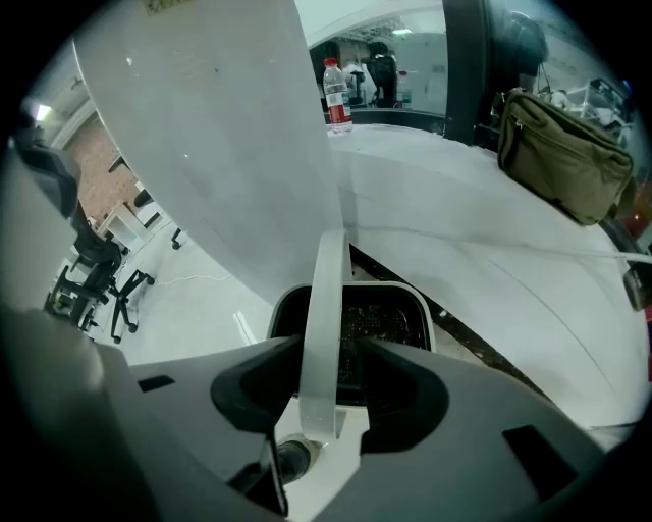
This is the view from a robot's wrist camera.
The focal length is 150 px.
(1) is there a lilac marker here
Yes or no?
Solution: no
